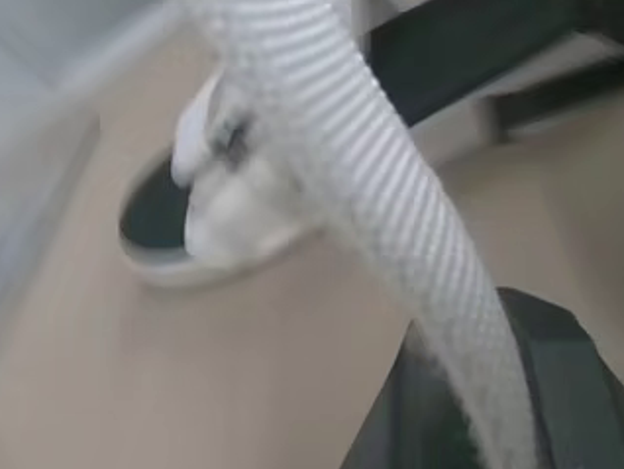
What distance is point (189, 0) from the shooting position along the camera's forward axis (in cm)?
6.5

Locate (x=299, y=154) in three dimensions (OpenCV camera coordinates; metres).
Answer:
(-0.001, -0.007, 0.067)

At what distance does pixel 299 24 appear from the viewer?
69 millimetres

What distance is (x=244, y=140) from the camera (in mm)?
297

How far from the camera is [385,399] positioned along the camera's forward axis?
2.69 inches

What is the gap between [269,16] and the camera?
0.222 ft

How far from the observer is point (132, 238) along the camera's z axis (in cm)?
34.4

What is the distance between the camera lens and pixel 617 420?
0.205 feet

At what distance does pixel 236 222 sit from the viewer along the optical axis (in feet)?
1.009

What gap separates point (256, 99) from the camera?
6.8 centimetres
